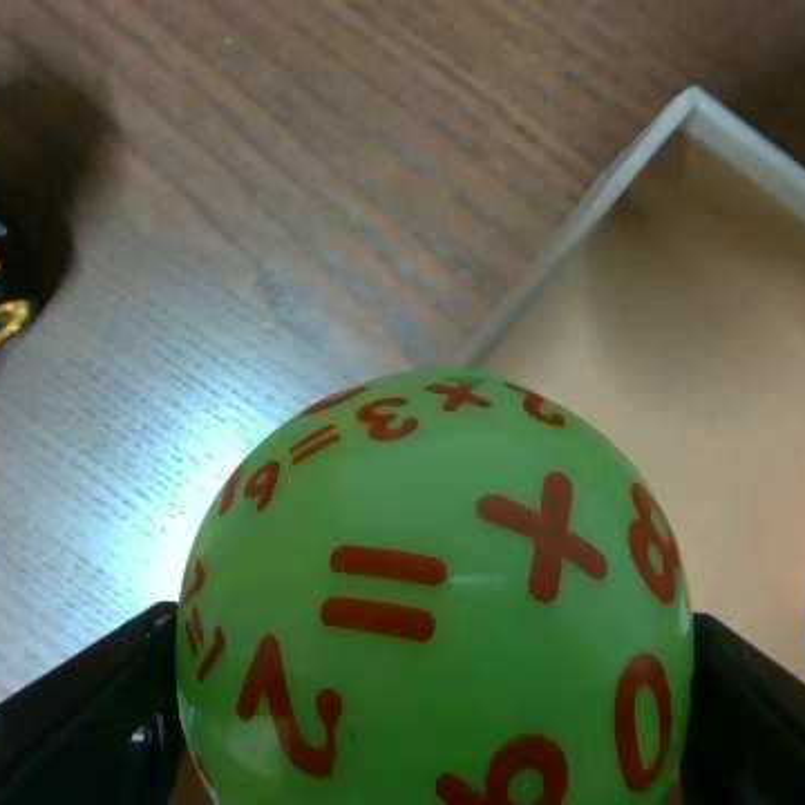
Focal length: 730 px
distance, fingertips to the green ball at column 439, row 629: 3 centimeters.
